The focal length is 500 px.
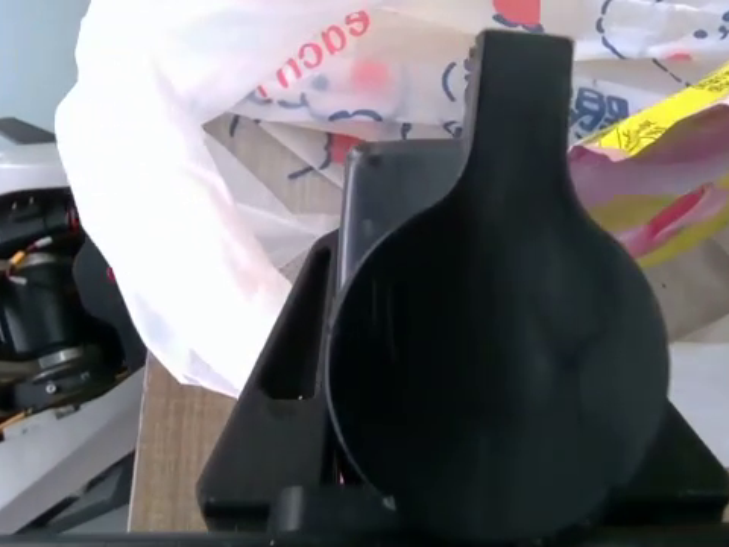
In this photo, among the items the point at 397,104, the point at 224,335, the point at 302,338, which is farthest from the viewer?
the point at 397,104

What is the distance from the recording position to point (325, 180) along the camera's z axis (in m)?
0.233

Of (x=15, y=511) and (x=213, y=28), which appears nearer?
(x=213, y=28)

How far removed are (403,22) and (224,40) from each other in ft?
0.256

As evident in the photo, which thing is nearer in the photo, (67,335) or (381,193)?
(381,193)

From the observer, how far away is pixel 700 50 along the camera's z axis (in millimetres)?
208

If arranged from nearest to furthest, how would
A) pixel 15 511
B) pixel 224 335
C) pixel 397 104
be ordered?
pixel 224 335 < pixel 397 104 < pixel 15 511

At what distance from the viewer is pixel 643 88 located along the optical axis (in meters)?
0.224

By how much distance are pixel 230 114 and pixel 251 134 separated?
0.013 meters

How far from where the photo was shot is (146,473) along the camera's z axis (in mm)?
219

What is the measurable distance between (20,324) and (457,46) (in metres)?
0.772

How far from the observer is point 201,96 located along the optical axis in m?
0.197

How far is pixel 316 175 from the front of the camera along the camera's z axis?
0.233 meters

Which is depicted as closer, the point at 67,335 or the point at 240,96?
the point at 240,96

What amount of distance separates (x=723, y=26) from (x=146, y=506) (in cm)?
32.1

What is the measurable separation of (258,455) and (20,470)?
81.2 cm

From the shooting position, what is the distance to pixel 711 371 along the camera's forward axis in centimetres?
16.9

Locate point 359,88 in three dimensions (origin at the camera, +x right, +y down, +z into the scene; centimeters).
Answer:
(-0.2, -8.3, 22.2)

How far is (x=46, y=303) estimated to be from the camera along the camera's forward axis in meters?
0.745

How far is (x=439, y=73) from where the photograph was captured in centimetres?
22.2

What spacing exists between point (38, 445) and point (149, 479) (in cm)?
62.9

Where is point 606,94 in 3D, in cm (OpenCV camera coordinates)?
(11.4, -8.4, 22.9)

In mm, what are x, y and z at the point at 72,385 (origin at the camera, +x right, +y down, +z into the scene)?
(-455, 174, 785)
